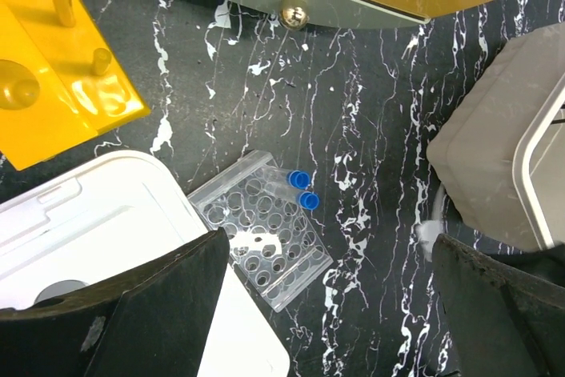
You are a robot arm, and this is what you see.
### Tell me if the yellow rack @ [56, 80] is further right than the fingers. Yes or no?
no

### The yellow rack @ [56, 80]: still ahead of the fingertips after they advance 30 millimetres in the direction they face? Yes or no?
yes

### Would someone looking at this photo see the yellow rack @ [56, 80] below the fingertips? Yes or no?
no

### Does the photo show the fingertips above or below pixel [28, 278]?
above

